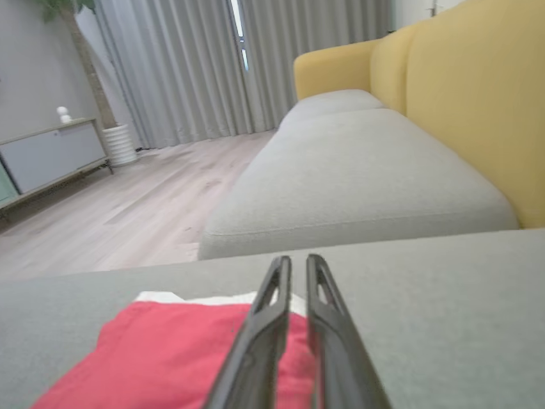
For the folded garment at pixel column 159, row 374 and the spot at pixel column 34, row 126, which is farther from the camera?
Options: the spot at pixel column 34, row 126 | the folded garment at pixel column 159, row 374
the spot at pixel column 34, row 126
